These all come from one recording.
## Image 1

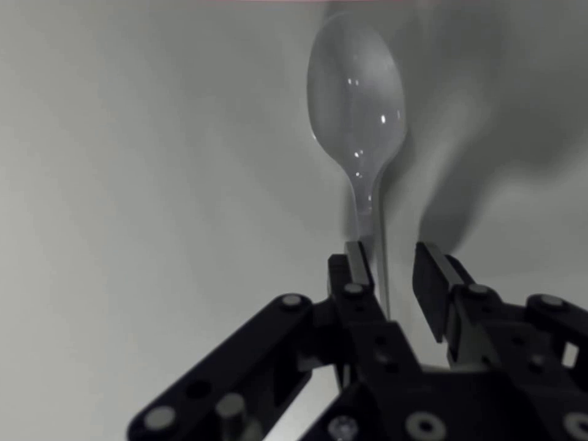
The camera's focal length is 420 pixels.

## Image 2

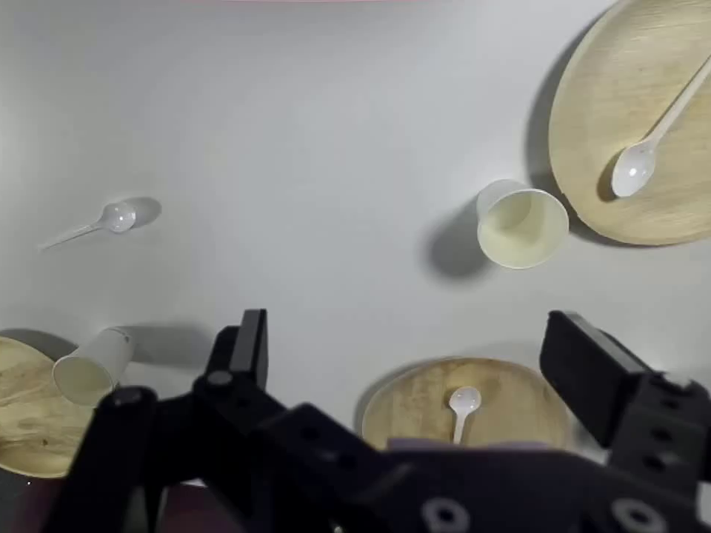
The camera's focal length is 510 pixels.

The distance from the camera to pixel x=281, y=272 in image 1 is 181 mm.
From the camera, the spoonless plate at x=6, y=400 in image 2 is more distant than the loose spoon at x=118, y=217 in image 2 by 130 mm.
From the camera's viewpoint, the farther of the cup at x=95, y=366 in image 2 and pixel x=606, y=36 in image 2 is the cup at x=95, y=366 in image 2.
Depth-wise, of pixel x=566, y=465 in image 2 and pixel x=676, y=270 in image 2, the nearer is pixel x=566, y=465 in image 2.
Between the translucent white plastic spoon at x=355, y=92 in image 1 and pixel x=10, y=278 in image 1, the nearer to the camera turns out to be the translucent white plastic spoon at x=355, y=92 in image 1.
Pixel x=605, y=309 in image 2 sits 609 mm from the camera.
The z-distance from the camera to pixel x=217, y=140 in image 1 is 171 mm.
